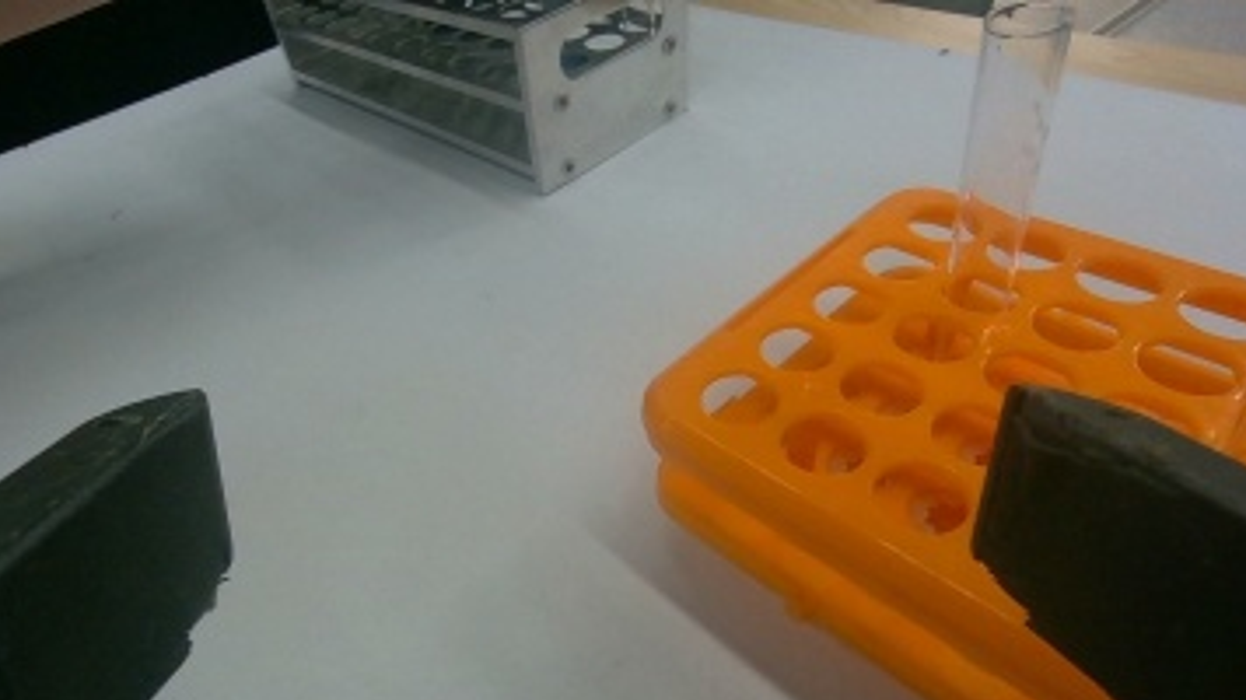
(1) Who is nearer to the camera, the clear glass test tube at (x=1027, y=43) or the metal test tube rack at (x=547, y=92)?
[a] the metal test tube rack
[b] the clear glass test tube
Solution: [b] the clear glass test tube
